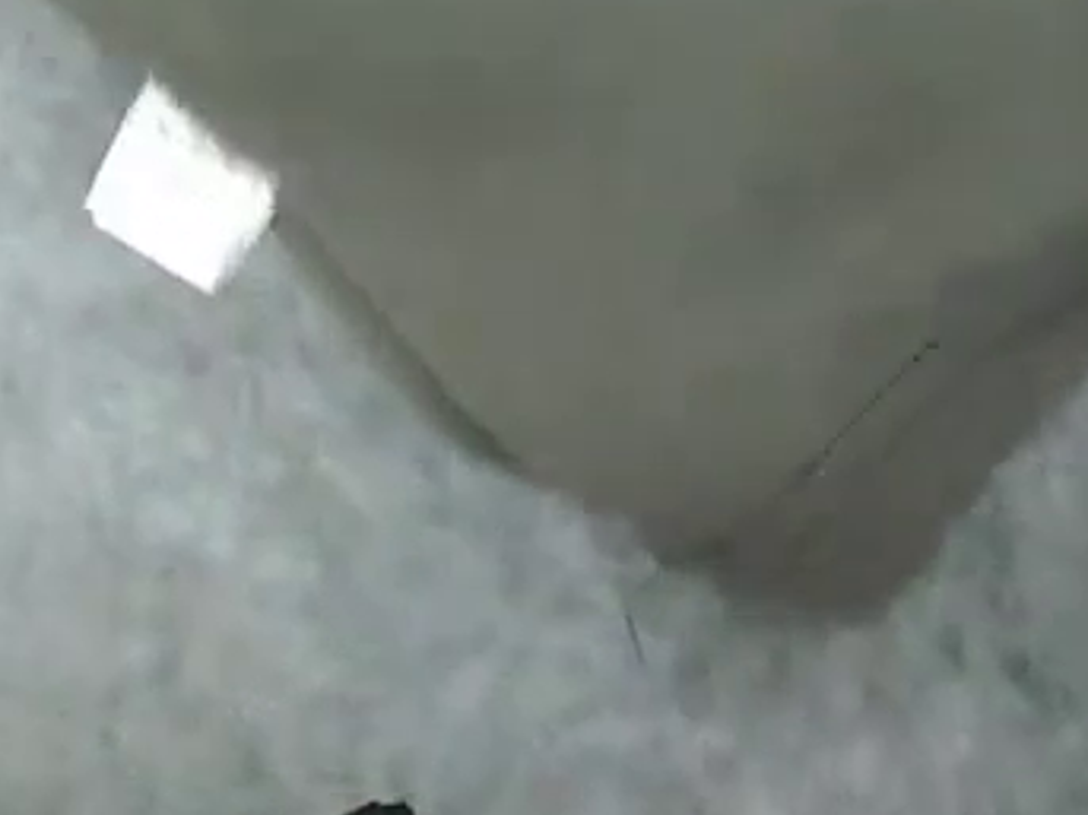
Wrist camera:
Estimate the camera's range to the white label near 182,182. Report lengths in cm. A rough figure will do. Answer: Around 15 centimetres
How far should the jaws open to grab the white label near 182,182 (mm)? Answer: Around 17 millimetres
